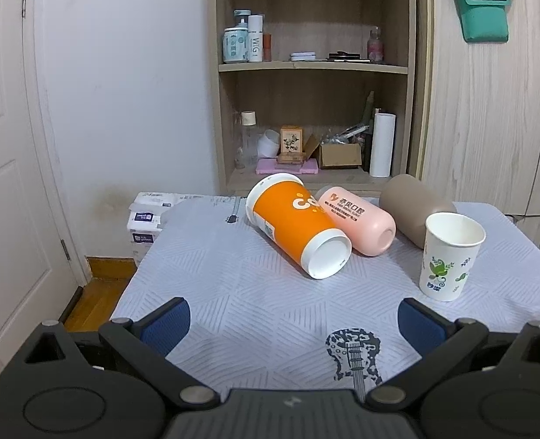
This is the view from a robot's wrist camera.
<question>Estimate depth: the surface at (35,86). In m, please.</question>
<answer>1.01 m</answer>
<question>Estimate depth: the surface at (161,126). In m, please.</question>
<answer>1.15 m</answer>
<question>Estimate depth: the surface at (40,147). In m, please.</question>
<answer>1.10 m</answer>
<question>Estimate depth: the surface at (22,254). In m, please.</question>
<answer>1.01 m</answer>
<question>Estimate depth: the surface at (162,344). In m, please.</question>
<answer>0.11 m</answer>
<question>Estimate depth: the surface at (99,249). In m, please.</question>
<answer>1.43 m</answer>
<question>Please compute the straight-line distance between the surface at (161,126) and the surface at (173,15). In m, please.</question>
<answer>0.42 m</answer>
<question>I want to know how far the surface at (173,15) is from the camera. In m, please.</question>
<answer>0.95 m</answer>
